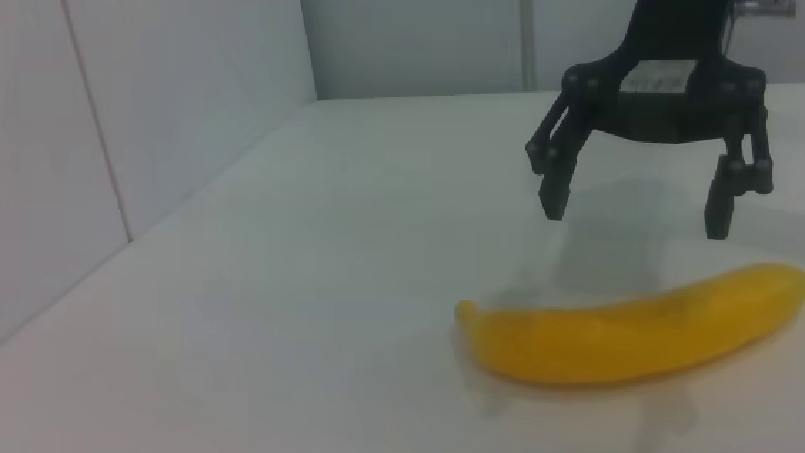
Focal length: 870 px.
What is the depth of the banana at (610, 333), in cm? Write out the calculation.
Actual span ~ 16.7 cm
Opposite edges: (469, 351), (798, 310)
Span in pixels = sqrt((798 - 469)**2 + (351 - 310)**2) = 332 px
Depth = focal length * actual span / span in pixels = 870 * 16.7 / 332 = 43.8 cm
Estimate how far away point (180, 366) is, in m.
0.50
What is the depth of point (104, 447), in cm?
44.2
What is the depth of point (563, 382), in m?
0.43
